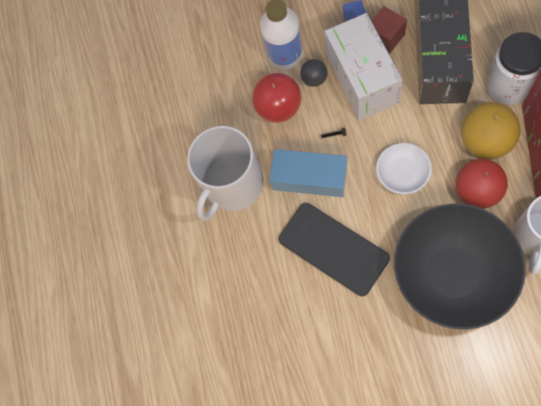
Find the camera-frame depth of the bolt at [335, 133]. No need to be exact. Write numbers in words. one thousand twenty-four millimetres
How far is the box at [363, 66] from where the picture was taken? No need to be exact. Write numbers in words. nine hundred seventy-four millimetres
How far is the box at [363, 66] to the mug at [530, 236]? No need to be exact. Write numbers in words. three hundred thirty millimetres
